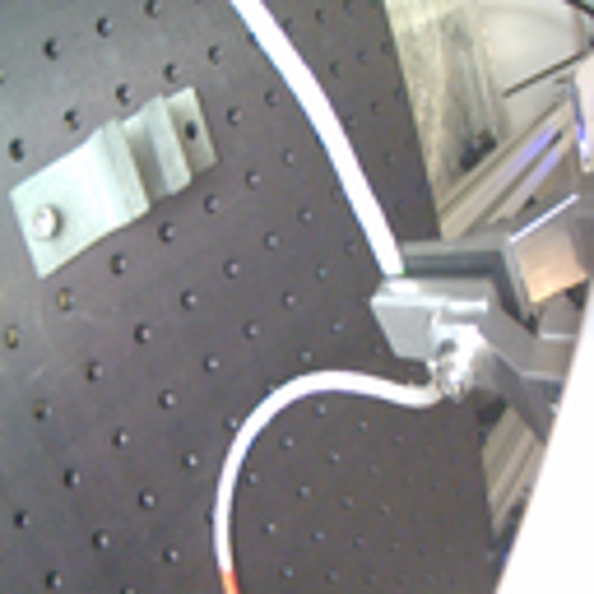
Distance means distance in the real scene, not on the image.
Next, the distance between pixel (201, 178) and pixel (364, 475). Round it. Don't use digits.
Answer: Sixteen centimetres.
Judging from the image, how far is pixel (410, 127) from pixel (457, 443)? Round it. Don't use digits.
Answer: Eighteen centimetres.
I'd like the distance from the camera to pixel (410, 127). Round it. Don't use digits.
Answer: Thirty-one centimetres.
